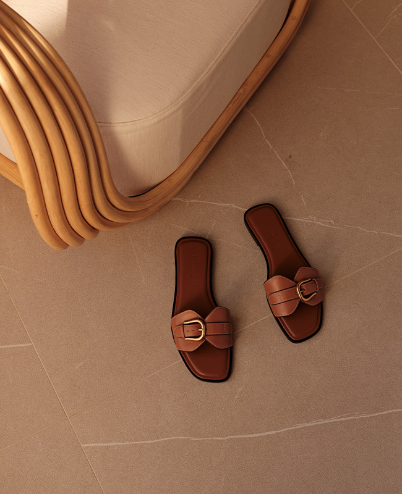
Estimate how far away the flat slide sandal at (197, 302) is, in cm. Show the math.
Endpoints: (202, 238), (201, 379)
Actual size ≈ 35.2 cm
Apparent size = sqrt((202 - 201)^2 + (379 - 238)^2) = 141 px
Focal length ≈ 430 px
Distance = focal length * actual size / apparent size = 430 * 35.2 / 141 = 107.3 cm
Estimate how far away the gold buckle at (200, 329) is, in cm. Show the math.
Endpoints: (195, 319), (195, 341)
Actual size ≈ 5.3 cm
Apparent size = 341 - 319 = 22 px
Distance = focal length * actual size / apparent size = 430 * 5.3 / 22 = 103.6 cm
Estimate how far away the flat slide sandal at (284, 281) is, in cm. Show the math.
Endpoints: (268, 203), (308, 339)
Actual size ≈ 36.0 cm
Apparent size = sqrt((308 - 268)^2 + (339 - 203)^2) = 142 px
Distance = focal length * actual size / apparent size = 430 * 36.0 / 142 = 109.0 cm
